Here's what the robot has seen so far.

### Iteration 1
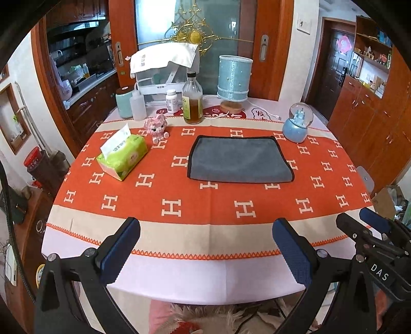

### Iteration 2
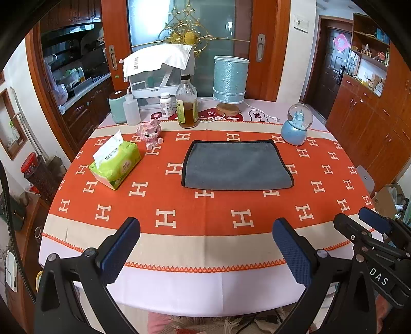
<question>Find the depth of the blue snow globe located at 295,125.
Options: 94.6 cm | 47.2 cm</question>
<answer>47.2 cm</answer>
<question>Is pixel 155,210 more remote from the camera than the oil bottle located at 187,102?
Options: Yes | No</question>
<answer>No</answer>
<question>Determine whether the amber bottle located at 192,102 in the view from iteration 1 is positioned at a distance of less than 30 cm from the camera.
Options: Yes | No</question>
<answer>No</answer>
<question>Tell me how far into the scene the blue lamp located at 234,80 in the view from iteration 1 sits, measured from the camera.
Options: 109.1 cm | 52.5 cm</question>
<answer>52.5 cm</answer>
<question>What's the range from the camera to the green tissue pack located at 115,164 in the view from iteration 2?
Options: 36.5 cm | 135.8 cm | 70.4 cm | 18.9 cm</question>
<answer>36.5 cm</answer>
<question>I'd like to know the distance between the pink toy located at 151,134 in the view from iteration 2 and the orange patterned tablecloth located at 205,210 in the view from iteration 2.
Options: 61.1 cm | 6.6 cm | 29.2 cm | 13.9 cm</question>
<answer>29.2 cm</answer>
